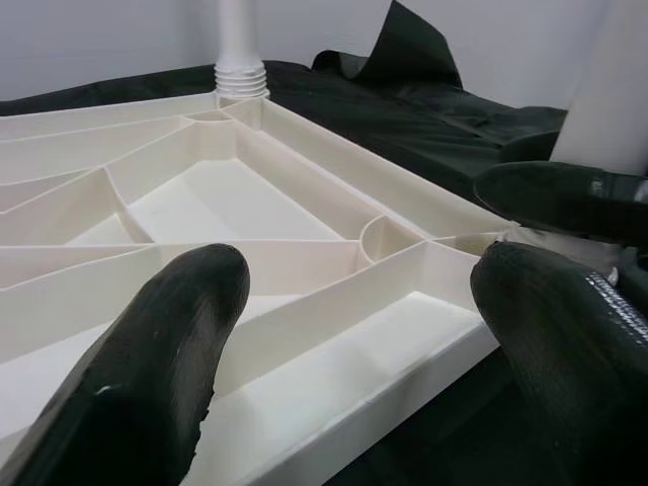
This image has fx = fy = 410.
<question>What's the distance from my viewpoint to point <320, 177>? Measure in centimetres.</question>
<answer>25.9 centimetres from the camera.</answer>
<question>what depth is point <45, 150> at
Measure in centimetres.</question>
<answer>That's 28.3 centimetres.</answer>
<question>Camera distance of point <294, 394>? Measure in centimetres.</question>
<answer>Close to 15.6 centimetres.</answer>
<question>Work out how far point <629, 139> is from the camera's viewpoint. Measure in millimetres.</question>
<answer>I'd say 155 millimetres.</answer>
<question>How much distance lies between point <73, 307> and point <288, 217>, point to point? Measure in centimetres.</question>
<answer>About 13.0 centimetres.</answer>
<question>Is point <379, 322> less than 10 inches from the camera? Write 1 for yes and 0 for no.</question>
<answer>1</answer>
